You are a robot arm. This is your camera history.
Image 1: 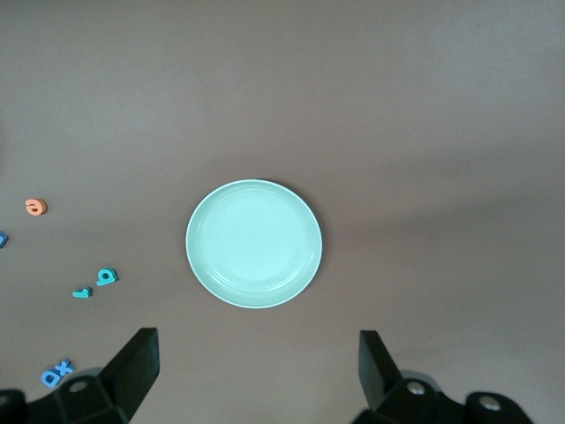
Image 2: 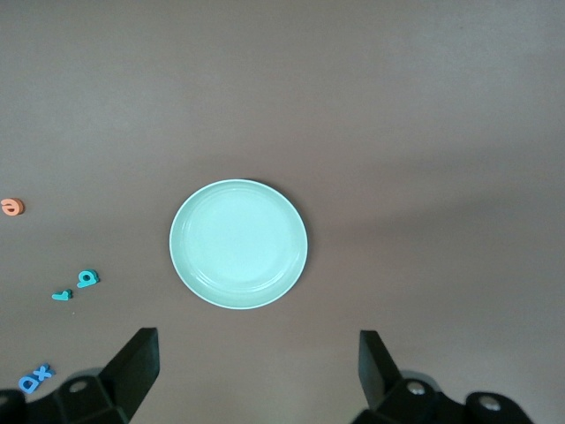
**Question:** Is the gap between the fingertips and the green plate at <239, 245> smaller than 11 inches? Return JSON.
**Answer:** {"result": false}

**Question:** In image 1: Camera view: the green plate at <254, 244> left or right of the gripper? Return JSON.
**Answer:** {"result": "left"}

